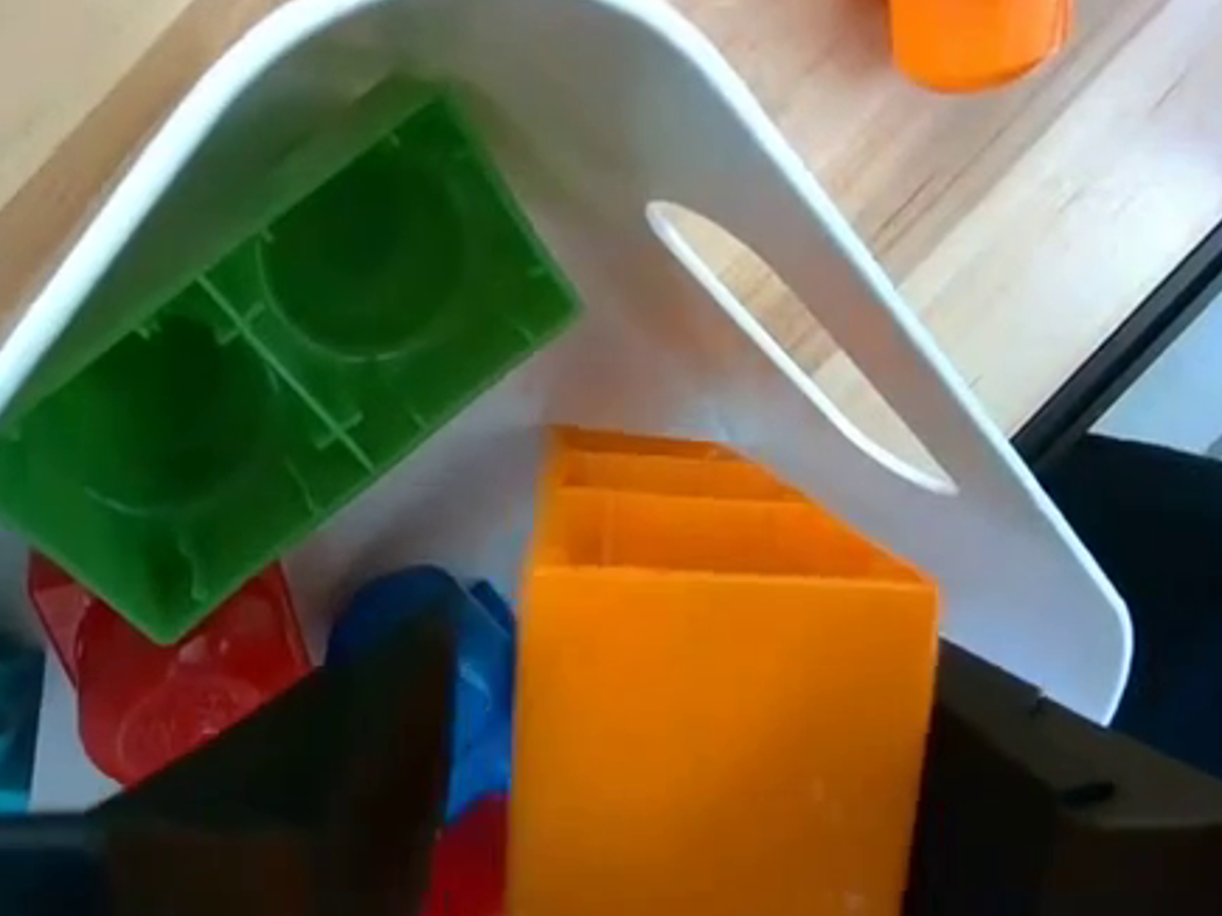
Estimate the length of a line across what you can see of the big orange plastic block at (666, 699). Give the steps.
Real size ~ 3.3 cm
Endpoints: (519, 692), (929, 712)
Apparent size = sqrt((929 - 519)**2 + (712 - 692)**2) = 410 px
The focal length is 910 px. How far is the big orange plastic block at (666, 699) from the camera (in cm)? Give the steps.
Distance from the camera = focal length * real size / apparent size = 910 * 3.3 / 410 = 7.3 cm
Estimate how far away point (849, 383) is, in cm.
19.1
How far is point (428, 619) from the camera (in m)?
0.093
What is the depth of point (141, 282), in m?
0.093
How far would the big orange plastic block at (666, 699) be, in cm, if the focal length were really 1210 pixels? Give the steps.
Distance from the camera = focal length * real size / apparent size = 1210 * 3.3 / 410 = 9.7 cm
